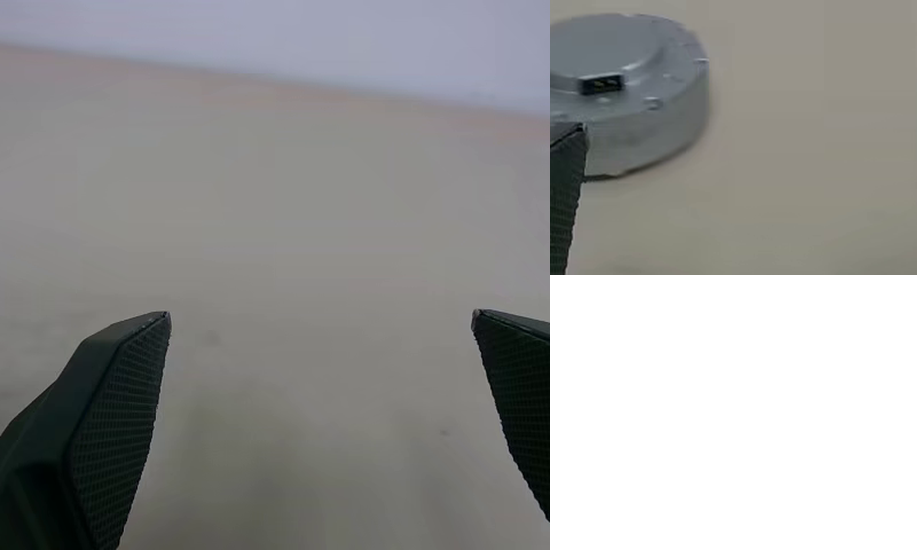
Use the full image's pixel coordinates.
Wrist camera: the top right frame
Tell me how far into the scene the lid at (599, 52) sits, measured from the camera. I need it in inches. Around 8.5 inches.
How far into the scene is the spot at pixel (649, 119), counting from the camera in inches? Around 8.1 inches.
Compute the depth of the motor housing at (605, 139) in camera coordinates. I need it in inches. Around 7.9 inches.
dist the motor housing at (605, 139) to the lid at (599, 52) in inches? Around 1.5 inches.
Is the gap between the camera and the spot at pixel (609, 133) smaller than 10 inches? Yes or no? Yes.
